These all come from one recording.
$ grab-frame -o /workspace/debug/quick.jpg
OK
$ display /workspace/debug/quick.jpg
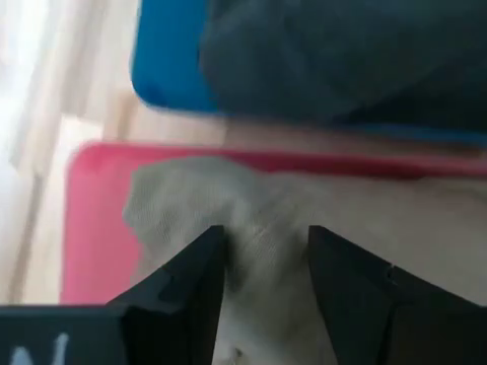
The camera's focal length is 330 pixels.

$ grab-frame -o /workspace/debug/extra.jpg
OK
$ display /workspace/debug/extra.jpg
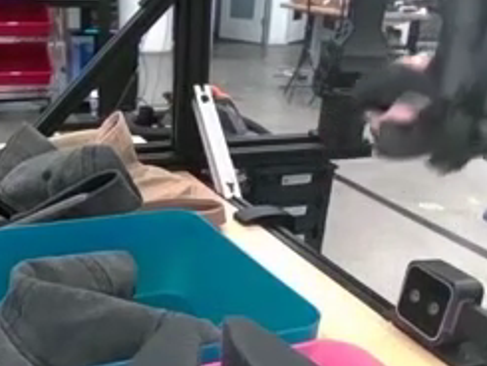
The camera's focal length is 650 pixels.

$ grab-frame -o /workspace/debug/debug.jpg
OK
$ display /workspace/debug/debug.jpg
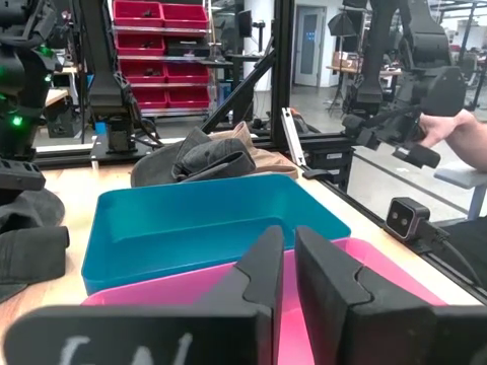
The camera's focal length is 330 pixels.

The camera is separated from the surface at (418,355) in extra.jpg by 47.4cm.
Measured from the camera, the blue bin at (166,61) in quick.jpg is 17.1cm away.
